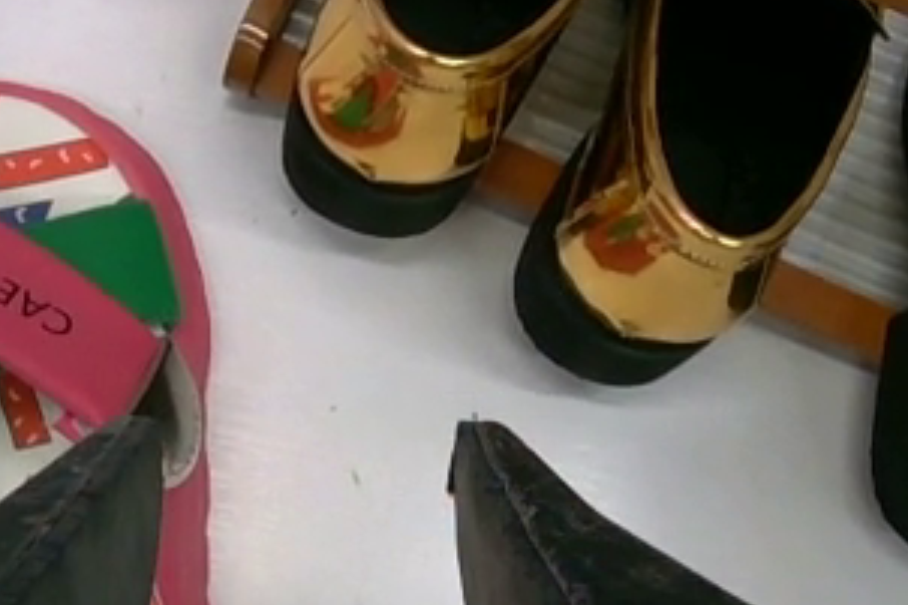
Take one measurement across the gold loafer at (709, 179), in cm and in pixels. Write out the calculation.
Actual size ≈ 6.5 cm
Endpoints: (594, 134), (798, 215)
Size in the image = √((798 − 594)² + (215 − 134)²) = 219 px
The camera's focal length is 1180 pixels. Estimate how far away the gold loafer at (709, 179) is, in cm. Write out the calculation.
Depth = focal length × actual size ÷ size in the image = 1180 × 6.5 ÷ 219 = 35.0 cm
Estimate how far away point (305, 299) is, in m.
0.431
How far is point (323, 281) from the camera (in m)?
0.433
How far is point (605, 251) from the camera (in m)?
0.355
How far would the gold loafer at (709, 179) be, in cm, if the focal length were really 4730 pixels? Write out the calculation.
Depth = focal length × actual size ÷ size in the image = 4730 × 6.5 ÷ 219 = 140.4 cm
